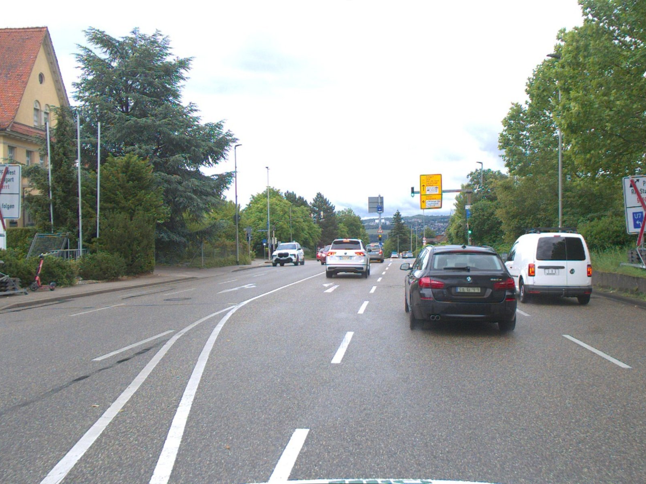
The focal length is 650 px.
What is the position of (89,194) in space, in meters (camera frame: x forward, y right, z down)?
(32.62, -11.50, -2.25)

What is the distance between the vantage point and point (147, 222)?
31.7 metres

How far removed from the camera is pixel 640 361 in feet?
27.4

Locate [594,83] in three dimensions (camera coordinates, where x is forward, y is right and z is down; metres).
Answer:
(20.03, 8.48, -4.71)

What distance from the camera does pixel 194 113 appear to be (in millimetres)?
43750

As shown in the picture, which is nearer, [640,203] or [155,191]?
[640,203]

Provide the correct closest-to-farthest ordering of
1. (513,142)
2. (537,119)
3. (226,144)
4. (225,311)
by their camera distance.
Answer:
(225,311) → (537,119) → (513,142) → (226,144)

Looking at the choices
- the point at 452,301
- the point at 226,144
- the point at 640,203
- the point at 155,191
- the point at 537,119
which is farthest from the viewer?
the point at 226,144

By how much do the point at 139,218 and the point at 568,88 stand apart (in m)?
19.9

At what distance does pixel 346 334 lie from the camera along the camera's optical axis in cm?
1093

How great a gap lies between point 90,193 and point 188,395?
91.9 feet

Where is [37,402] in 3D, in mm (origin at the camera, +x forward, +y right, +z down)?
(6409, -2758, 1481)

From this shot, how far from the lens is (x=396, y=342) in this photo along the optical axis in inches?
396

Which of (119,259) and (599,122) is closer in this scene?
(599,122)

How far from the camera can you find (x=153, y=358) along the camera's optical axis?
8906 millimetres

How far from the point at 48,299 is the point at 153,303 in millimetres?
4615

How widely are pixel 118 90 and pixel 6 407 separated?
38.7 meters

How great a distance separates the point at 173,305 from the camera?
1691 cm

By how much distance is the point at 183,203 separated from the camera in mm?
40190

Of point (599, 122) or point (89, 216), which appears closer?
point (599, 122)

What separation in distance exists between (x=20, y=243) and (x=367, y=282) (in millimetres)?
19347

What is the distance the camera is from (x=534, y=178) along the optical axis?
33831 millimetres

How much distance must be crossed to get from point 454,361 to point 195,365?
331 centimetres
